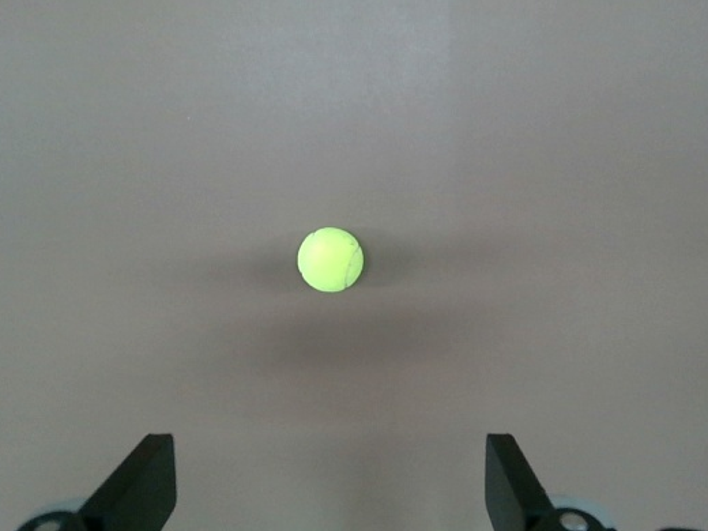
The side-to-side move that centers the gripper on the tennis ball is 0.03 m to the left.
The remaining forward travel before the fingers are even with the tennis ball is 0.36 m.
